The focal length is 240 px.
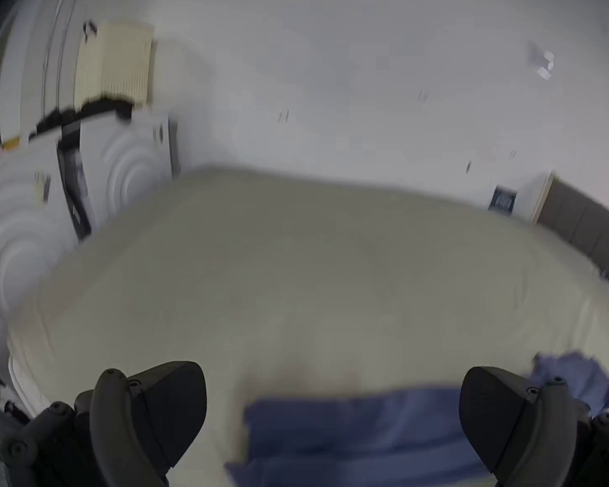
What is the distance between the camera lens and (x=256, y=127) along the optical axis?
1092 mm

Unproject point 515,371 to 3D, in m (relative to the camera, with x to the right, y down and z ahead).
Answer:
(0.383, 0.237, 0.271)

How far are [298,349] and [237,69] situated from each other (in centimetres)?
124.3

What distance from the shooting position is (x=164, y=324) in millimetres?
371

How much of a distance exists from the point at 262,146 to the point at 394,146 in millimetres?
650

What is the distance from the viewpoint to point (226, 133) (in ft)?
3.692

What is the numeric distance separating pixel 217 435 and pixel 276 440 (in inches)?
3.04

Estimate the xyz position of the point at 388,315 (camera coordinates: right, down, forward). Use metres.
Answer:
(0.159, 0.139, 0.417)

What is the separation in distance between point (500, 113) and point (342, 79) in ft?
2.742

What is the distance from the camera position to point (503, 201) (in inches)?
40.35

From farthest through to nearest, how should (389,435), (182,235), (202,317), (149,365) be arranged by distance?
(182,235), (202,317), (149,365), (389,435)

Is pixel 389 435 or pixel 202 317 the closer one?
pixel 389 435

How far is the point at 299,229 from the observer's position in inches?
28.02

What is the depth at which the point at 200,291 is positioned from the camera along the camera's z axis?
45.4 centimetres

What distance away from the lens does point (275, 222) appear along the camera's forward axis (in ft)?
2.459

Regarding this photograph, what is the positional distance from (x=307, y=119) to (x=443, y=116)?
664 mm

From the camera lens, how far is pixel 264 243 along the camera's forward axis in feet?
2.055

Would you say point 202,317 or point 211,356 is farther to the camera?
point 202,317

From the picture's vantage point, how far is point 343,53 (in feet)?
2.814

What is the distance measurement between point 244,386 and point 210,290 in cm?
22.3

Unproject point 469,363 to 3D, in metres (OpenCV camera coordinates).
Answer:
(0.284, 0.210, 0.308)

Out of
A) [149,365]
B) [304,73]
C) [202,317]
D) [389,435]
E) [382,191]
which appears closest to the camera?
[389,435]

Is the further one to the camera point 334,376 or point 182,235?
point 182,235
